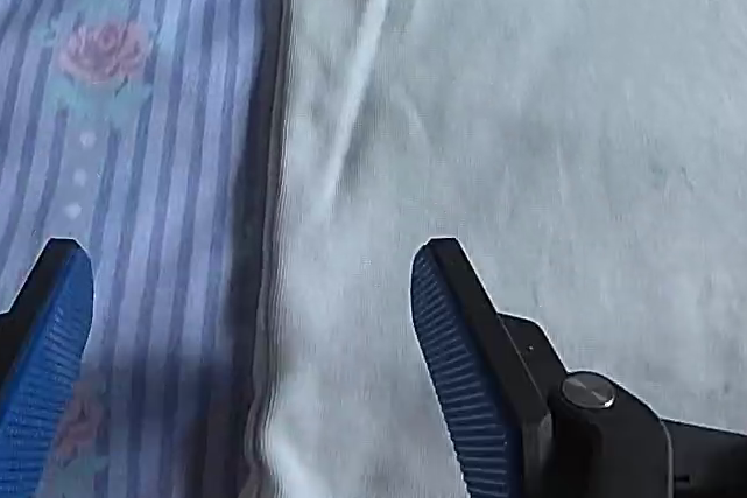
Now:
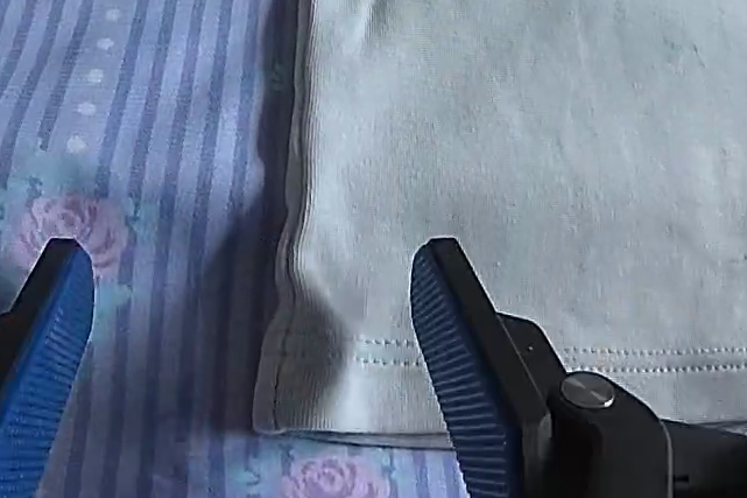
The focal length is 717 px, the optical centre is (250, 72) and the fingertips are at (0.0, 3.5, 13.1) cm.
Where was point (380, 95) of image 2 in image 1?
[350, 260]
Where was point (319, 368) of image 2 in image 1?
out of view
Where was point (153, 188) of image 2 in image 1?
[124, 361]
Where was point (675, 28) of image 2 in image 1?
[663, 150]
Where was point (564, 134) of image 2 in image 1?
[541, 284]
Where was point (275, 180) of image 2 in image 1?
[244, 353]
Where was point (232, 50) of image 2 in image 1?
[201, 213]
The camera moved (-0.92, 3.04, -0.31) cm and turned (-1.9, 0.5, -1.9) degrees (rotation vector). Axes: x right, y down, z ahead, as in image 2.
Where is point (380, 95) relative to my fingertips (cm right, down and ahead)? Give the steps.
Match in image 1: (350, 260)
Lens distortion: small
Corrected for the turn = (350, 260) rotated by (1.9, -0.5, 1.9) degrees = (337, 238)
Parallax in y = 238 - 95 = 143 px
Pixels from centre = 238 - 72 = 166 px
Depth = (focal length * move down - pixels from centre * move ahead) / parallax = (717 * 3.04 - 166 * (-0.31)) / 143 = (2179.68 - (-51.46)) / 143 = 2231.14 / 143 = 15.6 cm
Right of the camera = (x - centre x) * depth / focal length = (380 - 250) * 15.6 / 717 = 2.8 cm
Down from the camera = (y - centre y) * depth / focal length = (95 - 72) * 15.6 / 717 = 0.5 cm
From the fingertips = (right, down, depth) - fingertips = (2.8, 0.5, 15.6) - (0.0, 3.5, 13.1) = (2.8, -3.0, 2.5) cm
Would the fingertips close on that exact spot? no
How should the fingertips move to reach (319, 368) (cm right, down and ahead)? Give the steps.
Match in image 1: out of view, so can't triangulate
Estimated depth ~ 12.2 cm
Right of the camera ~ 1.3 cm
Down from the camera ~ 5.4 cm
From the fingertips = (right, down, depth) - fingertips = (1.3, 5.4, 12.2) - (0.0, 3.5, 13.1) = (1.3, 1.9, -0.9) cm
Would the fingertips close on that exact spot? maybe
